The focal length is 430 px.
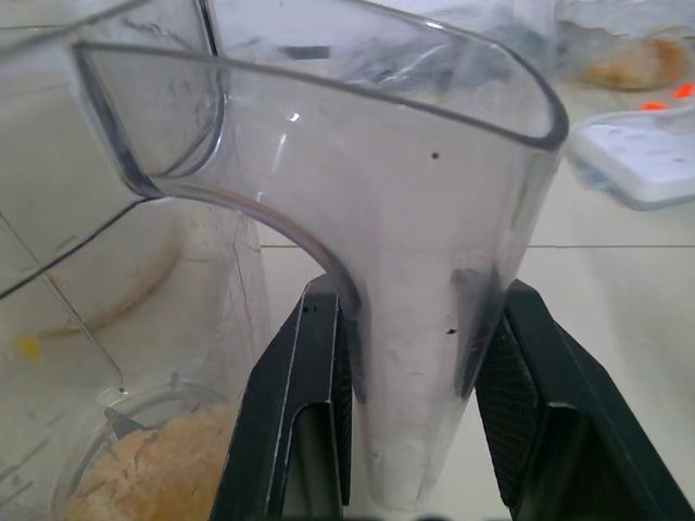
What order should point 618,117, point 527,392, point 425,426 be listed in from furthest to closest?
point 618,117
point 425,426
point 527,392

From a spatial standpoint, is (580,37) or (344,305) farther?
(580,37)

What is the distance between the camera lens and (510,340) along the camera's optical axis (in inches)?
2.64

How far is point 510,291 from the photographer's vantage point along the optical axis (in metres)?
0.075

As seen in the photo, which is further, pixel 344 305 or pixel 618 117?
pixel 618 117

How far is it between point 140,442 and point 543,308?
117mm

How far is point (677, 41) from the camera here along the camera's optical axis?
41.1cm

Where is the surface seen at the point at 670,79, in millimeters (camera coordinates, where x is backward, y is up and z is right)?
(-405, 170, 308)

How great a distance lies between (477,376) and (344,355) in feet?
0.086

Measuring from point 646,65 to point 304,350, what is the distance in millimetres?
497

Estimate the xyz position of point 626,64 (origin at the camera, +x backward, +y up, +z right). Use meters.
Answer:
(-0.417, 0.190, 0.275)

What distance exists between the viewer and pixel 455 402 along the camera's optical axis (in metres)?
0.083

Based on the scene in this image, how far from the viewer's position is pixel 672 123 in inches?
13.83

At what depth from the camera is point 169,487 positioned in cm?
11.5

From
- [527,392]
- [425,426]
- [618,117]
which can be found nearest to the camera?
[527,392]

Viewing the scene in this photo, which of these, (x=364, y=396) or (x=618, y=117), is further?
(x=618, y=117)

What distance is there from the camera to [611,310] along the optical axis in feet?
0.749

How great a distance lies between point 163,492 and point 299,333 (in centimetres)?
8.0

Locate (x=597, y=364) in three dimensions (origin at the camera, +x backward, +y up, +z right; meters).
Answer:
(-0.064, -0.016, 0.038)

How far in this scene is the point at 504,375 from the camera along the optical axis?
2.68 inches

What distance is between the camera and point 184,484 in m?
0.116

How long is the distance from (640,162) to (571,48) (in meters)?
0.191

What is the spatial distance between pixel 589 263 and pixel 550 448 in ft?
0.754
